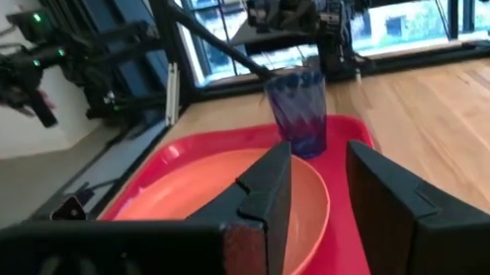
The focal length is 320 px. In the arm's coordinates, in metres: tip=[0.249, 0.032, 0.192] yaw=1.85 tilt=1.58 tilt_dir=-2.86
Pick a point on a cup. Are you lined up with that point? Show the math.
Cup: pixel (298, 110)
Where the gripper would land if lowered straight down: below the image
Gap right in the image ~ -0.018 m
Gap up in the image ~ 0.317 m
Image right, in the arm's axes = (cos(yaw), sin(yaw)) = (cos(1.85), sin(1.85)) = (-0.276, 0.961)
Image up, in the arm's axes = (-sin(yaw), cos(yaw)) = (-0.961, -0.276)
Move = gap right * image right + gap up * image up = -0.018 * (-0.276, 0.961) + 0.317 * (-0.961, -0.276) = (-0.300, -0.105) m
Target = tip + move = (0.249, 0.032) + (-0.300, -0.105) = (-0.051, -0.073) m
Length of the move = sqrt((-0.300)**2 + (-0.105)**2) = 0.318 m
Lined up (within 0.02 m)? 0.318 >= 0.02, so no
